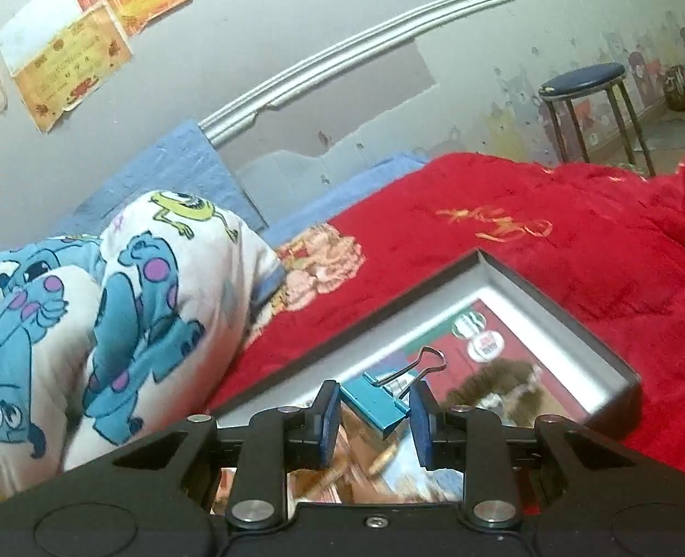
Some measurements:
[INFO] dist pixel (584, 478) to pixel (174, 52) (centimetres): 133.9
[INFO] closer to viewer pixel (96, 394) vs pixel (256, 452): pixel (256, 452)
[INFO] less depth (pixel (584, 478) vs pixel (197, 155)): pixel (584, 478)
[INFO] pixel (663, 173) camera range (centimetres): 116.6
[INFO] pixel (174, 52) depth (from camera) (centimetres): 103.8
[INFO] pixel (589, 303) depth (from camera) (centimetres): 27.6
